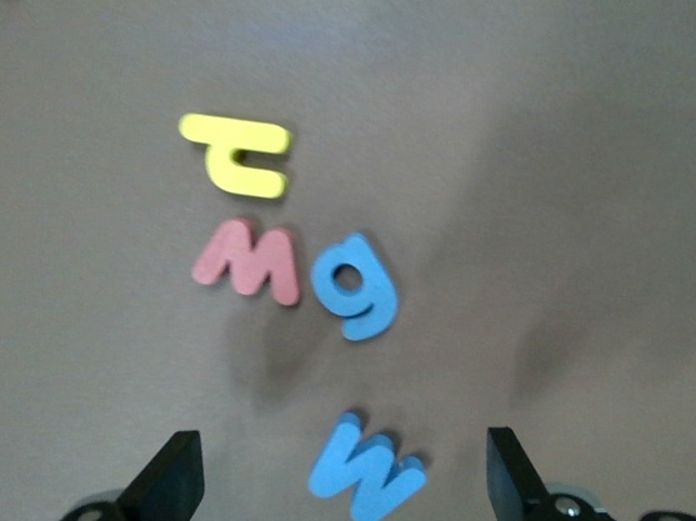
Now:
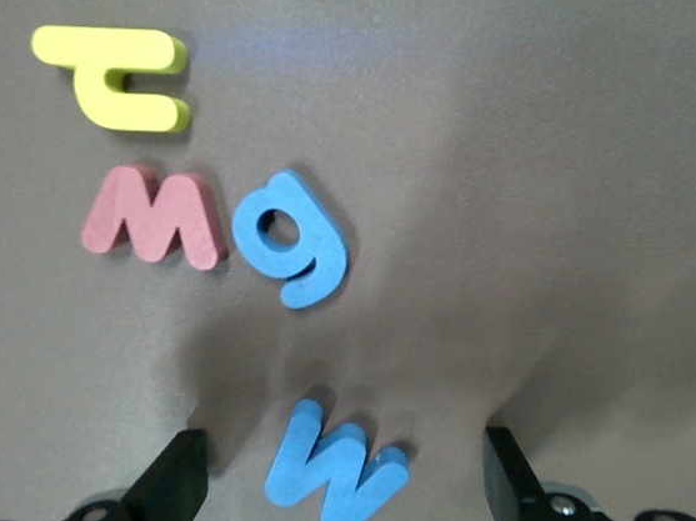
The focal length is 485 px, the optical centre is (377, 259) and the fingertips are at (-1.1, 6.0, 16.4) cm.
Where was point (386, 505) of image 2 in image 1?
[405, 502]
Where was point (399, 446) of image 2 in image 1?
[419, 455]
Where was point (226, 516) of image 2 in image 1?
[271, 505]
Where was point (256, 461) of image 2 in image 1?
[302, 460]
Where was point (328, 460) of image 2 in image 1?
[362, 463]
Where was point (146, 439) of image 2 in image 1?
[214, 438]
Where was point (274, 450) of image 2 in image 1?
[319, 452]
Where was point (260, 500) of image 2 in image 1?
[302, 492]
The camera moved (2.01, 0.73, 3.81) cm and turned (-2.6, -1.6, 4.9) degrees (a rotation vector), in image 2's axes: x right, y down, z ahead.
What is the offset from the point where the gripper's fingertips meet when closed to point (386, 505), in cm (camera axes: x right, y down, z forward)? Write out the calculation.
In image 1: (405, 502)
Lens distortion: small
Without the rotation = (405, 502) rotated by (2.6, 1.6, -4.9) degrees = (437, 472)
Shift in x = 437 - 386 = 51 px
Pixels from centre = 437 - 377 = 60 px
Depth = (focal length * move right - pixels from centre * move ahead) / shift = (485 * 2.01 - 60 * 3.81) / 51 = (974.85 - 228.6) / 51 = 746.25 / 51 = 14.6 cm
Right of the camera = (x - centre x) * depth / focal length = (386 - 377) * 14.6 / 485 = 0.3 cm
Down from the camera = (y - centre y) * depth / focal length = (505 - 259) * 14.6 / 485 = 7.4 cm
Offset = (right, down, depth) - fingertips = (0.3, 7.4, 14.6) - (-1.1, 6.0, 16.4) = (1.4, 1.4, -1.8) cm
Between the fingers? maybe
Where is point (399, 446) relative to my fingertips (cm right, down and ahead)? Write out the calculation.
In image 1: (419, 455)
Lens distortion: small
Without the rotation = (419, 455) rotated by (2.6, 1.6, -4.9) degrees = (447, 426)
Shift in x = 447 - 399 = 48 px
Pixels from centre = 447 - 377 = 70 px
Depth = (focal length * move right - pixels from centre * move ahead) / shift = (485 * 2.01 - 70 * 3.81) / 48 = (974.85 - 266.7) / 48 = 708.15 / 48 = 14.8 cm
Right of the camera = (x - centre x) * depth / focal length = (399 - 377) * 14.8 / 485 = 0.7 cm
Down from the camera = (y - centre y) * depth / focal length = (446 - 259) * 14.8 / 485 = 5.7 cm
Offset = (right, down, depth) - fingertips = (0.7, 5.7, 14.8) - (-1.1, 6.0, 16.4) = (1.8, -0.3, -1.6) cm
Between the fingers? yes
